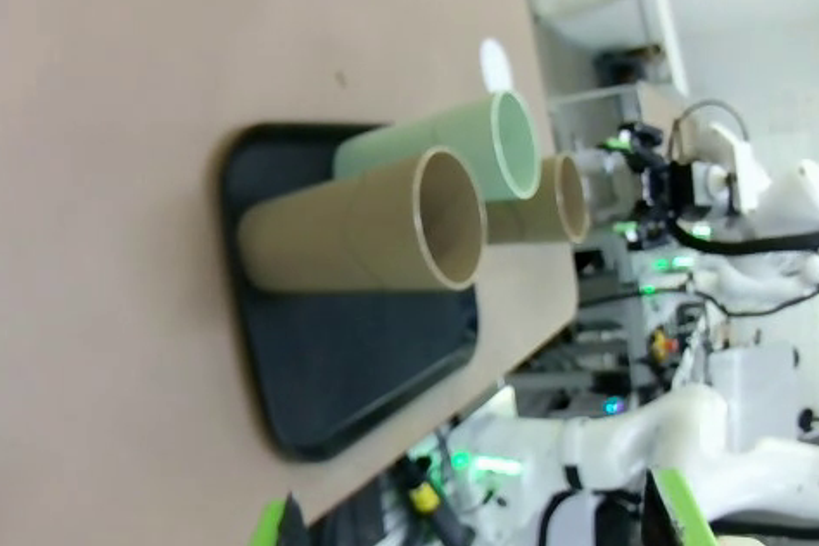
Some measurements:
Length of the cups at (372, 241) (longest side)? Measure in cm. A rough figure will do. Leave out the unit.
17
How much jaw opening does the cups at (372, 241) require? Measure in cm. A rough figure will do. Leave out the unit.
7
